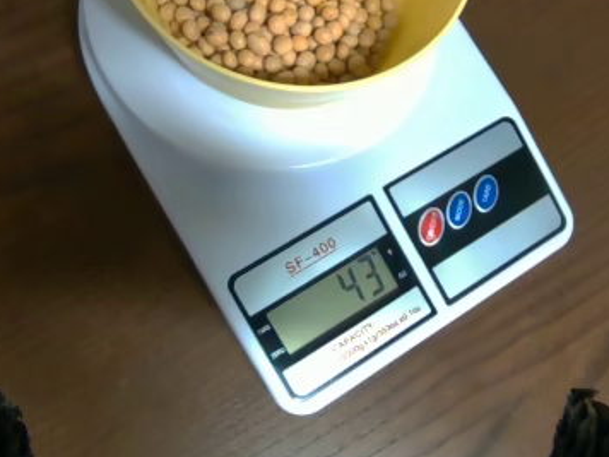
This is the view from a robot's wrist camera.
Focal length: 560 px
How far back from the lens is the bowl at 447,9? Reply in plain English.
Its depth is about 7.1 inches.

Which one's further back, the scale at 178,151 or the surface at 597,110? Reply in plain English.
The surface at 597,110, by depth.

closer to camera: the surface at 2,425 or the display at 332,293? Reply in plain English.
The nearer one is the surface at 2,425.

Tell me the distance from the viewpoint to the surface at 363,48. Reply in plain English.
About 8.3 inches from the camera.

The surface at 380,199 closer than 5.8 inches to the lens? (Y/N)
N

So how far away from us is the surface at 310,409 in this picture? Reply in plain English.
The camera is 8.4 inches from the surface at 310,409.

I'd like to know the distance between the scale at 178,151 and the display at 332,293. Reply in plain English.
My estimate is 3.2 inches.

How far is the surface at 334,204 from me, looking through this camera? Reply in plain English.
Estimated at 8.7 inches.

